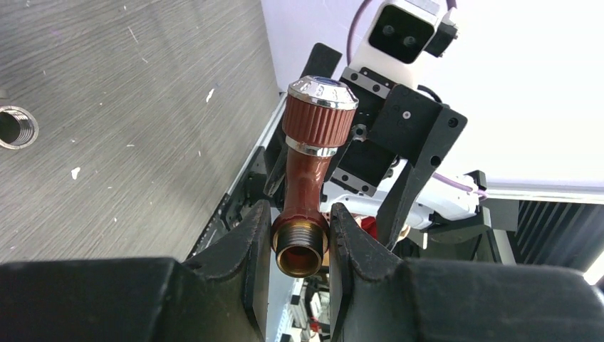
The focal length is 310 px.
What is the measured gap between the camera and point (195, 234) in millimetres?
435

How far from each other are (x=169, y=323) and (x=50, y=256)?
0.28 m

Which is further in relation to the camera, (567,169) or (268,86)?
(567,169)

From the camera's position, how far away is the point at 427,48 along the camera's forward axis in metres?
0.23

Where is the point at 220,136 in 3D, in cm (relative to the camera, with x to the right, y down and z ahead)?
(-13.0, -5.8, 49.0)

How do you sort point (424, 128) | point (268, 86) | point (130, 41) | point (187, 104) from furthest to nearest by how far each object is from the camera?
point (268, 86) → point (187, 104) → point (130, 41) → point (424, 128)

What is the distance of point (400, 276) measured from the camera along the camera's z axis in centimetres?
4.2

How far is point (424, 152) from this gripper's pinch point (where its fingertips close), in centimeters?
12.3

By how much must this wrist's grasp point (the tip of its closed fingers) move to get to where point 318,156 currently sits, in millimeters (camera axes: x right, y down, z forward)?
(11, -26, 8)

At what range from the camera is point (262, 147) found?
2.083ft

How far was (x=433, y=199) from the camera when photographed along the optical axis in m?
0.46

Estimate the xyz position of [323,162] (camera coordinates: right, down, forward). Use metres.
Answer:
(0.011, -0.006, 0.160)

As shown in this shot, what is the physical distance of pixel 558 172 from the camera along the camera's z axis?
29.66 inches

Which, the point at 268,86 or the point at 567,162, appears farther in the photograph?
the point at 567,162

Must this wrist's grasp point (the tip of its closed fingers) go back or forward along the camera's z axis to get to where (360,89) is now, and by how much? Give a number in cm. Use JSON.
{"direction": "forward", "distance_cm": 10.2}

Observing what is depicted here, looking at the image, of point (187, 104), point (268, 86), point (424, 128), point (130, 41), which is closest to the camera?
point (424, 128)

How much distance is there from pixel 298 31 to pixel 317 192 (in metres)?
0.59

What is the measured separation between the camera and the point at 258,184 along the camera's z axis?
565 mm

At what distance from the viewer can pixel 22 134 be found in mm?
187

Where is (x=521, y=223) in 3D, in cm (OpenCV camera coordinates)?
(271.0, 62.2, 376.5)

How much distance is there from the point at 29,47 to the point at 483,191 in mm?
568

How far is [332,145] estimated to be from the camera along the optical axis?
155mm

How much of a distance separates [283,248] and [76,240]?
234mm

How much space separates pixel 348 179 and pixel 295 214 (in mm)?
142

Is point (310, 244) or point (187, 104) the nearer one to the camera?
point (310, 244)

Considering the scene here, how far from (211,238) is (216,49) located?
29.0 centimetres

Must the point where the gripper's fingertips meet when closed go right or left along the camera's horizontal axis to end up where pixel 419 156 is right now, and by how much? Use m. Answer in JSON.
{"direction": "right", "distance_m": 0.088}
